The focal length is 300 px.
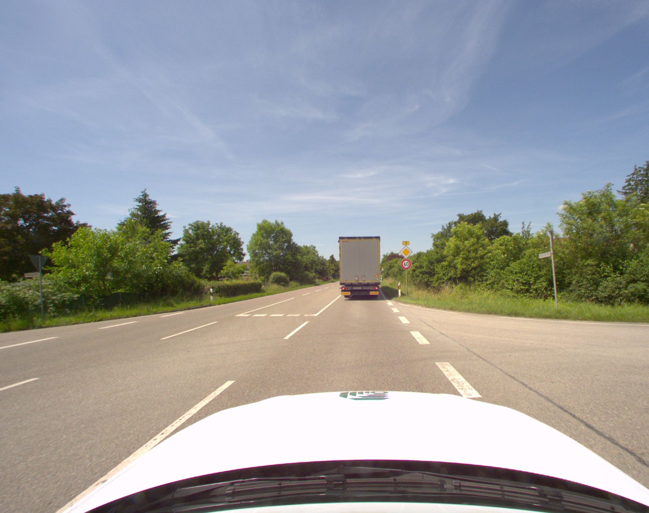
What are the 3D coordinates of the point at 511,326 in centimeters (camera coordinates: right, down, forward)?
(530, 195, 780)

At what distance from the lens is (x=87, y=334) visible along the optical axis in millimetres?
9843

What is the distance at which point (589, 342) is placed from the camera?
559 centimetres

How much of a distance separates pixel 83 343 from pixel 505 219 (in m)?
66.2

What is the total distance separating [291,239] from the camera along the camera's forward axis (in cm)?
5099

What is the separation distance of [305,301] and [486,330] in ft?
41.1

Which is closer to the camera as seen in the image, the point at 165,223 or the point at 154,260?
the point at 154,260

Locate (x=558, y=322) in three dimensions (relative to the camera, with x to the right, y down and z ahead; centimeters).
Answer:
(695, 192, 801)

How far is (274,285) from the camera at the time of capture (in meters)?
38.3

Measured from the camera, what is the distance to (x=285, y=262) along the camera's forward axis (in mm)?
48413

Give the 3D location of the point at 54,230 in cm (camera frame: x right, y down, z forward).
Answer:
(-3147, -284, 3982)

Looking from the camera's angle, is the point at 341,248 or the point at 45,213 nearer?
the point at 341,248

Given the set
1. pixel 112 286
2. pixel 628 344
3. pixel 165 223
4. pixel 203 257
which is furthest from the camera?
pixel 203 257

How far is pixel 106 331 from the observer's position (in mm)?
10226

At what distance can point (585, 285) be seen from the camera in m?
12.2

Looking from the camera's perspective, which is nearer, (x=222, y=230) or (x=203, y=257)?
(x=203, y=257)

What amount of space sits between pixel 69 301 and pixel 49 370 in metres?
12.2

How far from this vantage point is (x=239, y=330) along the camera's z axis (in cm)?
901

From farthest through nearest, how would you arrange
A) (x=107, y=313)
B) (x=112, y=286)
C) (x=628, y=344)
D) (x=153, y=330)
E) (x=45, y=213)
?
(x=45, y=213) > (x=112, y=286) > (x=107, y=313) > (x=153, y=330) > (x=628, y=344)

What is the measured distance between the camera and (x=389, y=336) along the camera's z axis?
7.27 metres

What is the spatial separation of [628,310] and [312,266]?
6364 cm

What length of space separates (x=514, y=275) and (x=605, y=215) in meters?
5.17

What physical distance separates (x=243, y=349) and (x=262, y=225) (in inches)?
1713
